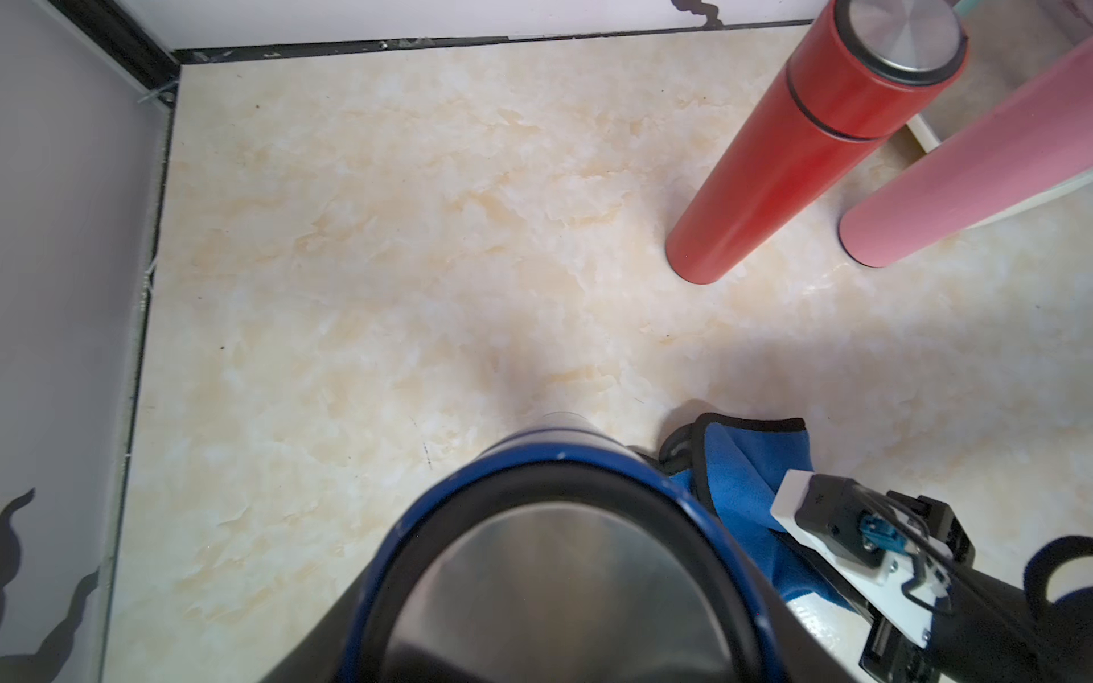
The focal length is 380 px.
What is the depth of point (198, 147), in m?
0.379
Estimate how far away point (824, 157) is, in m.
0.199
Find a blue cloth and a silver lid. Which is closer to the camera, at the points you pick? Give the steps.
Blue cloth: at (749, 459), depth ≈ 30.5 cm
Silver lid: at (908, 32), depth ≈ 16.0 cm
Compare the depths: 16.0 < 30.5
Answer: silver lid
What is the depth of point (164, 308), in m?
0.340
